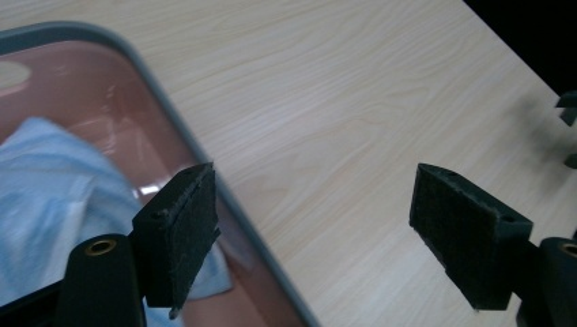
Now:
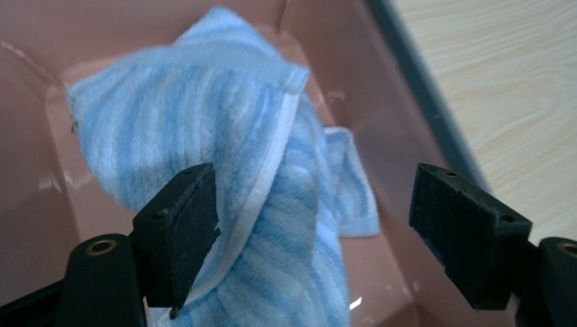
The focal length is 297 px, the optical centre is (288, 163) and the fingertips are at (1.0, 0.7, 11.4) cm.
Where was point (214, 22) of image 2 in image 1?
[29, 132]
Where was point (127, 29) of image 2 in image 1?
out of view
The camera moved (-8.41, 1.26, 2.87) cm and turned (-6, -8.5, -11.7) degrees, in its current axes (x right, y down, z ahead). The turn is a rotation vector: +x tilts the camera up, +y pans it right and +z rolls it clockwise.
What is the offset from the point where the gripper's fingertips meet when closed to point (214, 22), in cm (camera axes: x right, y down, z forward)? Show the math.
Match in image 1: (29, 132)
Lens distortion: small
With the camera's turn undone = (29, 132) rotated by (6, 8.5, 11.7) degrees = (106, 61)
Parallax in x = 106 − 214 = -108 px
Pixels from centre = 106 − 288 = -182 px
Depth = (focal length × move right − pixels from centre × move ahead) ÷ parallax = (297 × (-8.41) − (-182) × 2.87) ÷ (-108) = (-2497.77 − (-522.34)) ÷ (-108) = -1975.43 ÷ (-108) = 18.3 cm
Right of the camera = (x − centre x) × depth ÷ focal length = (214 − 288) × 18.3 ÷ 297 = -4.6 cm
Down from the camera = (y − centre y) × depth ÷ focal length = (22 − 163) × 18.3 ÷ 297 = -8.7 cm
From the fingertips = (right, down, depth) − fingertips = (-4.6, -8.7, 18.3) − (1.0, 0.7, 11.4) = (-5.6, -9.4, 6.9) cm
Between the fingers? no
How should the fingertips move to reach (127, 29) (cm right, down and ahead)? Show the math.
Match in image 1: out of view, so can't triangulate
Depth by eye ≈ 18.4 cm
Right of the camera ≈ -10.1 cm
Down from the camera ≈ -8.4 cm
From the fingertips = (right, down, depth) − fingertips = (-10.1, -8.4, 18.4) − (1.0, 0.7, 11.4) = (-11.1, -9.1, 7.0) cm
Between the fingers? no
